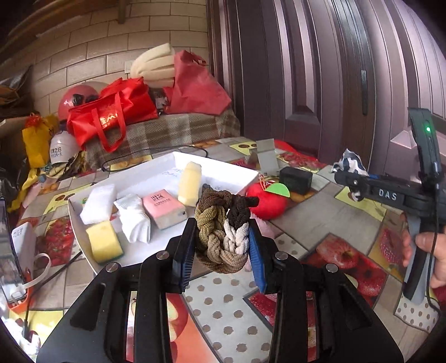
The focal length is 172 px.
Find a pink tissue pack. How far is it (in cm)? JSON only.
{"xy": [163, 208], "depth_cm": 23.7}
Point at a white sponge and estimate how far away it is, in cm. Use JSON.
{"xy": [99, 204], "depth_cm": 21.5}
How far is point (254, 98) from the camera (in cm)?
80.5
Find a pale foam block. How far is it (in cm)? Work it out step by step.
Position in the image: (190, 185)
Endpoints: (185, 206), (193, 161)
Span in pixels = sqrt((193 - 185)**2 + (206 - 161)**2) = 46 px
Actual span ~ 6.6 cm
Distance from the camera = focal length * actual span / span in pixels = 172 * 6.6 / 46 = 24.7 cm
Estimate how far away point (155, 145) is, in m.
0.697
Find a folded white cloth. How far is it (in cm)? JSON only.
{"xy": [134, 217], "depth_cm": 20.6}
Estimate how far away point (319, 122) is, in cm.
63.3
